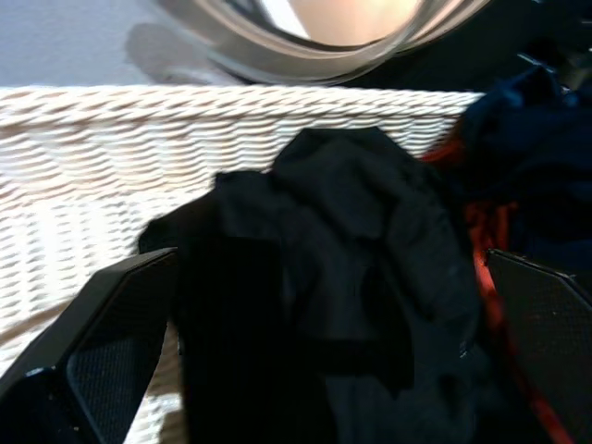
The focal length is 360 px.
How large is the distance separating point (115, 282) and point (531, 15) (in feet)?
0.842

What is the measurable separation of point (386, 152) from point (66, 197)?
18.0 centimetres

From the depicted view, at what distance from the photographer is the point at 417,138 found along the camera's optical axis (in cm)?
24.1

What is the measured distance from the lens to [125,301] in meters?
0.078

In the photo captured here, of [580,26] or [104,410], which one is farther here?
[580,26]

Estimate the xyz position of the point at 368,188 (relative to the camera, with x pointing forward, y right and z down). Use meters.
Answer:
(0.211, 0.044, -0.021)

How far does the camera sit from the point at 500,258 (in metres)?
0.101

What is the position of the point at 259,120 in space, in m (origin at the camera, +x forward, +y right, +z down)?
(0.187, -0.017, -0.054)

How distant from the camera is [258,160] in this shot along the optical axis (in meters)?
0.209

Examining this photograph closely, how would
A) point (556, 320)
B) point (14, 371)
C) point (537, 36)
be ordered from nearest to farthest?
point (14, 371) < point (556, 320) < point (537, 36)

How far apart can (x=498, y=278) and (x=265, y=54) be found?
18.0cm

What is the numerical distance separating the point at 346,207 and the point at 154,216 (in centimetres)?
10.7

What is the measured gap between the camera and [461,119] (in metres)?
0.237

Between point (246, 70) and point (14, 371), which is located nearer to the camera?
point (14, 371)

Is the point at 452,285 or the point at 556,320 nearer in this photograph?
the point at 556,320

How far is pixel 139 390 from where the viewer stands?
0.083 metres

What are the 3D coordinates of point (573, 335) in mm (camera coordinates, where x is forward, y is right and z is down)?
(76, 60, 24)

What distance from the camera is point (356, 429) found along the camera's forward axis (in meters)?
0.165

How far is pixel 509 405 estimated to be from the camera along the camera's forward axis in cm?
20.3

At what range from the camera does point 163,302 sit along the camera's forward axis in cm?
9.7

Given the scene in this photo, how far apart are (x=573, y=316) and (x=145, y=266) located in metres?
0.097

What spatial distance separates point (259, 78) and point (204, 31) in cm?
4.2

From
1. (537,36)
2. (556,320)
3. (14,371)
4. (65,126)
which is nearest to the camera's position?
(14,371)
